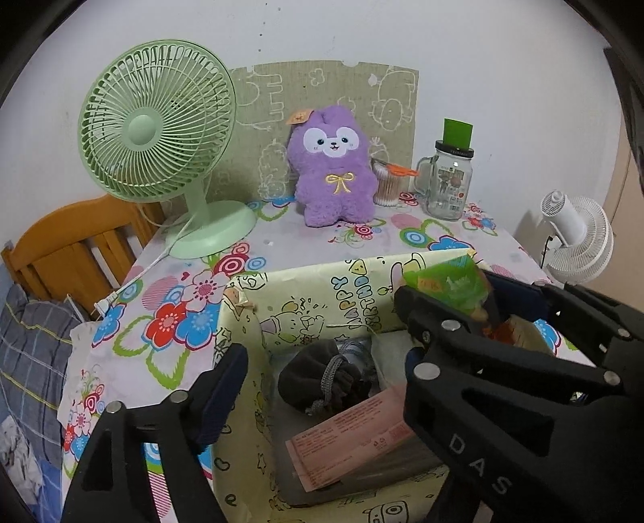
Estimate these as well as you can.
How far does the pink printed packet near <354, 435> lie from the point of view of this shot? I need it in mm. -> The camera sees the pink printed packet near <354, 435> at a depth of 131 mm.
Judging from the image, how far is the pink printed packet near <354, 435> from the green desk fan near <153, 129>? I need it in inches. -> Between the pink printed packet near <354, 435> and the green desk fan near <153, 129>, the distance is 13.0 in.
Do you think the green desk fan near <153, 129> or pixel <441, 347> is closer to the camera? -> Between pixel <441, 347> and the green desk fan near <153, 129>, the nearer to the camera turns out to be pixel <441, 347>.
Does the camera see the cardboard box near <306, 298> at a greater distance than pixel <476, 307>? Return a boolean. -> true
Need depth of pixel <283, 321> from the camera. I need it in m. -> In this image, the depth of pixel <283, 321> is roughly 0.180 m.
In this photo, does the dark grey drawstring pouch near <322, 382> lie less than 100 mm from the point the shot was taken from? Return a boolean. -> false
